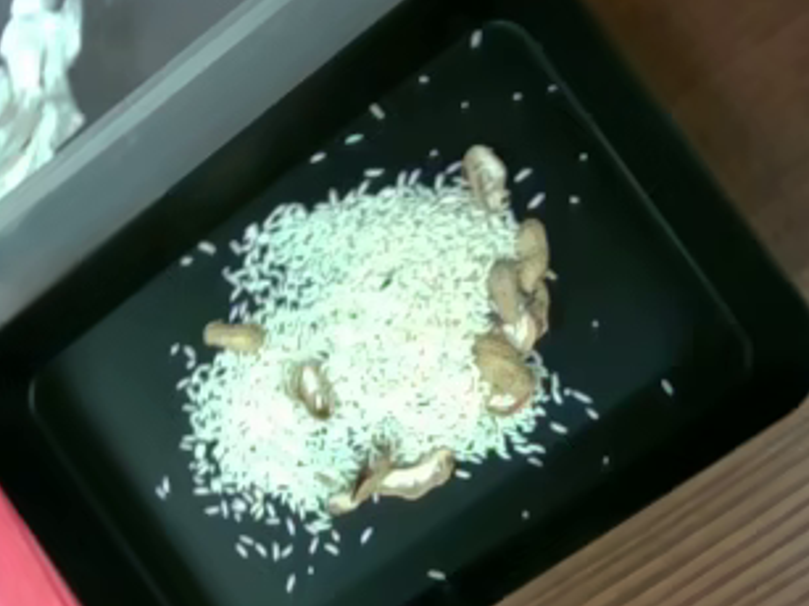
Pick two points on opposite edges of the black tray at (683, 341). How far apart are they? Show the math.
Physical span ≈ 27.1 cm
Edges: (70, 581), (683, 143)
Span in pixels = √((683 − 70)² + (581 − 143)²) = 753 px
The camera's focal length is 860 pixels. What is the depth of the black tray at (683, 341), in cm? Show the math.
Distance = focal length × physical span / span in pixels = 860 × 27.1 / 753 = 31.0 cm
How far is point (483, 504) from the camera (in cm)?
33.0
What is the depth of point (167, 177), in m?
0.298
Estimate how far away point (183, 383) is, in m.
0.347
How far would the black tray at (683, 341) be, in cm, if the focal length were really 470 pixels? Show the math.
Distance = focal length × physical span / span in pixels = 470 × 27.1 / 753 = 16.9 cm
